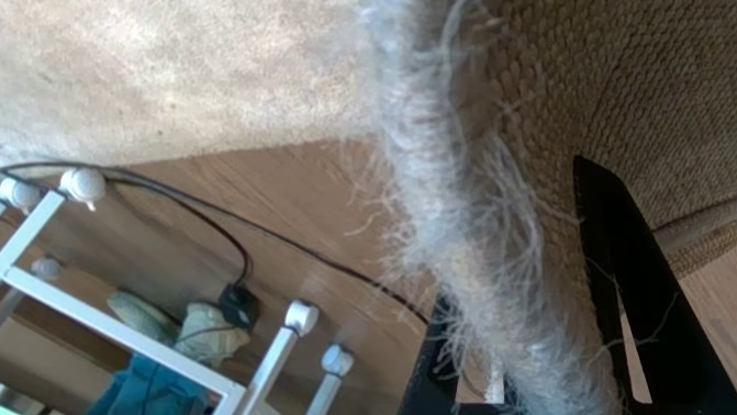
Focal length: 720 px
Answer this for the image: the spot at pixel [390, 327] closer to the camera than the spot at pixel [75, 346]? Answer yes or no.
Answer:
yes
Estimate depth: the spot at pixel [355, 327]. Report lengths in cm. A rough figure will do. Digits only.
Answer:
103
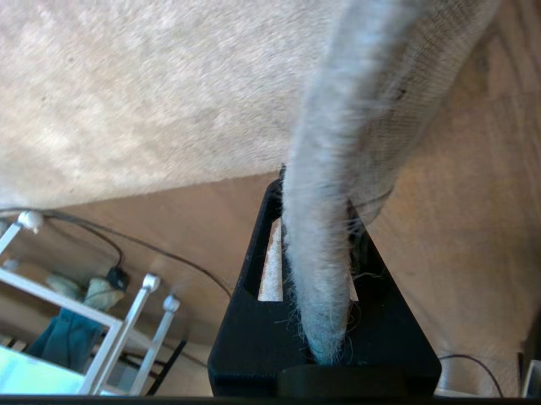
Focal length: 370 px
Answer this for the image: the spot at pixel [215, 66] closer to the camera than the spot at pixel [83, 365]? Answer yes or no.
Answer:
yes
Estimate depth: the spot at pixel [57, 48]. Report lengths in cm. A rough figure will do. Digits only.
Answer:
40
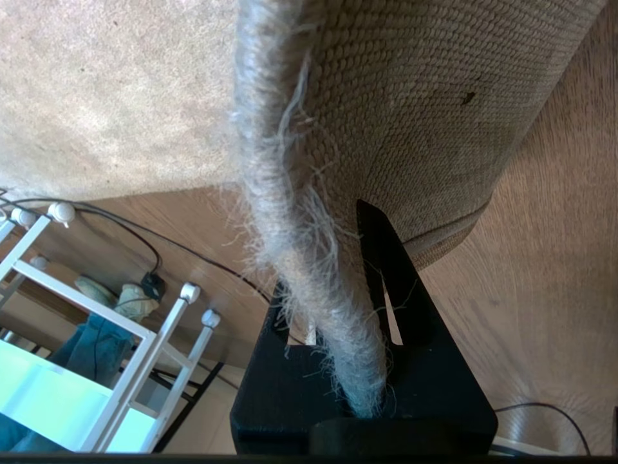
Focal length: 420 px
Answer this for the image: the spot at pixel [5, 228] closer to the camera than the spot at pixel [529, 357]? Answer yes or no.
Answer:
no
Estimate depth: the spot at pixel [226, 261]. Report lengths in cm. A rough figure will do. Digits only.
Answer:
80
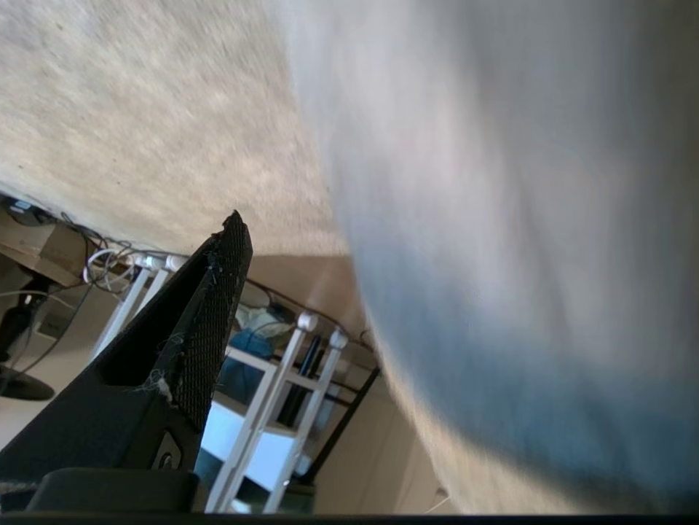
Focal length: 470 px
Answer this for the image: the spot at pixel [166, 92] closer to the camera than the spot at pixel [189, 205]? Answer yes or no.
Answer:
yes
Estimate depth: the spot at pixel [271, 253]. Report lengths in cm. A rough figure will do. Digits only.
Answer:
67
